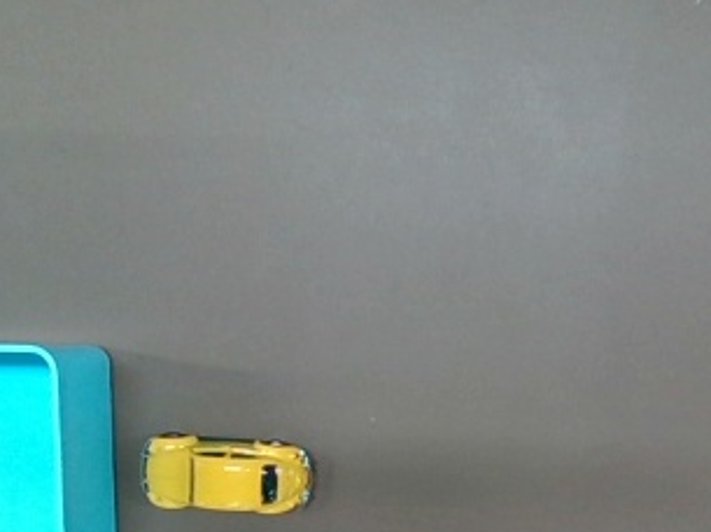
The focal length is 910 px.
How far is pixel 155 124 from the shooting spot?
24.15 inches

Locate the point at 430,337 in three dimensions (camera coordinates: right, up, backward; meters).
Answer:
(0.050, -0.047, -0.593)

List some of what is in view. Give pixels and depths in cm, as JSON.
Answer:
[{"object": "car", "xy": [229, 474], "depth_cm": 57.5}]

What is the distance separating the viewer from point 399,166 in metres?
0.595

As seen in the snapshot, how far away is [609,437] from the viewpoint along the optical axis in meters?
0.579

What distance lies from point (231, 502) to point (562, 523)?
21.9cm

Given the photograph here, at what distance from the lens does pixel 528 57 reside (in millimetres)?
585

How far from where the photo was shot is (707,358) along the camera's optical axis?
0.572 metres

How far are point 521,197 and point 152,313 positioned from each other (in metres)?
0.254

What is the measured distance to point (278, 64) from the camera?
1.982ft

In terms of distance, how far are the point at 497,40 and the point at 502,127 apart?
0.175 feet

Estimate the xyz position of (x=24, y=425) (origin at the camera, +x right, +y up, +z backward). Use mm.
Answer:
(-223, -110, -626)

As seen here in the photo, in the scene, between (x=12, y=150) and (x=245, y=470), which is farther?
(x=12, y=150)

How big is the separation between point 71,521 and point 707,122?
17.99 inches

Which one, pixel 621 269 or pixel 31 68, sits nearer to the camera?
pixel 621 269

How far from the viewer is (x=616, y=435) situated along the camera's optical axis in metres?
0.578

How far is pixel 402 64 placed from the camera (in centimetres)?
59.5

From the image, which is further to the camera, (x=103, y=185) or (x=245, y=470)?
(x=103, y=185)
